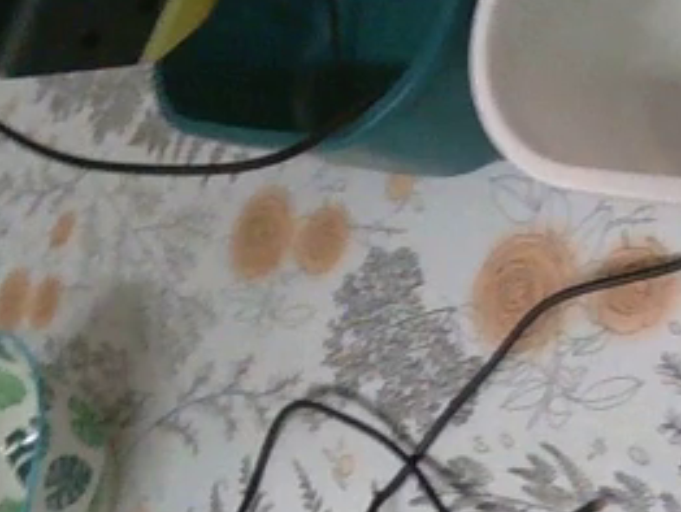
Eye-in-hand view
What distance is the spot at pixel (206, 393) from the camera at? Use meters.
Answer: around 0.432m
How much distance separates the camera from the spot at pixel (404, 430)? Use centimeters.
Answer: around 34.3cm
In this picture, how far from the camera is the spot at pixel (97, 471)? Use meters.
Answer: around 0.439m
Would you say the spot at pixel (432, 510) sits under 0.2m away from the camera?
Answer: no
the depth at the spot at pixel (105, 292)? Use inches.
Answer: around 20.4in
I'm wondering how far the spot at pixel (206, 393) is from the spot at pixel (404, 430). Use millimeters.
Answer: around 117mm
